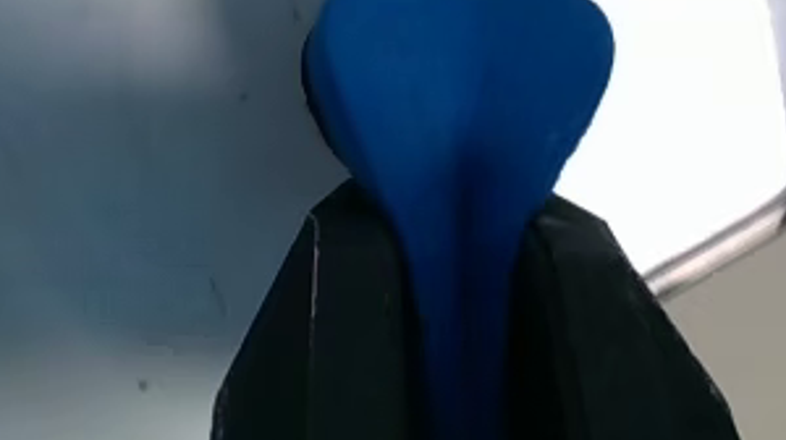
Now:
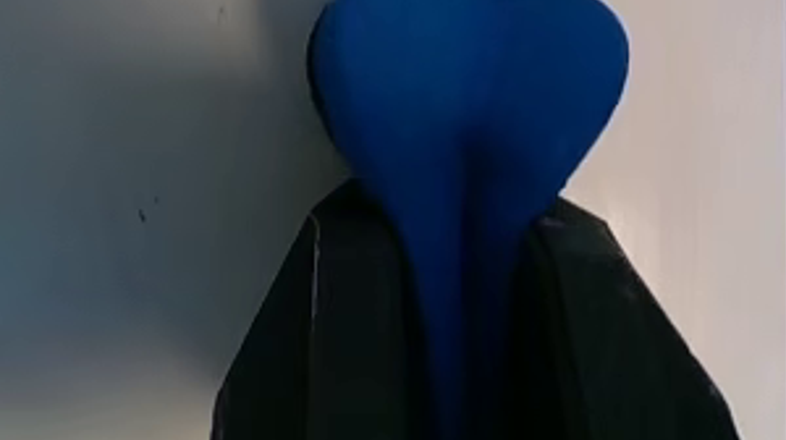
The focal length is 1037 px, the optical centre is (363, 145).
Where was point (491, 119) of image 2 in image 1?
moved
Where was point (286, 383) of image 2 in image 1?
on the gripper
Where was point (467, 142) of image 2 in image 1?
moved
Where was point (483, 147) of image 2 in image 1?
moved
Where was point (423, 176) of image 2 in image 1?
moved
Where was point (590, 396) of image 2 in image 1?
on the gripper
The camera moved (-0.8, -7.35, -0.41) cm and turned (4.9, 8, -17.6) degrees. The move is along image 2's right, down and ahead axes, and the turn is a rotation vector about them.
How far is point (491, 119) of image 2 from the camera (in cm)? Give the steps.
In image 1: it moved, so can't triangulate
Estimated depth ≈ 11.4 cm
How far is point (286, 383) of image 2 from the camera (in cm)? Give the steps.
In image 1: it moves with the camera, so can't triangulate
Estimated depth ≈ 8.9 cm
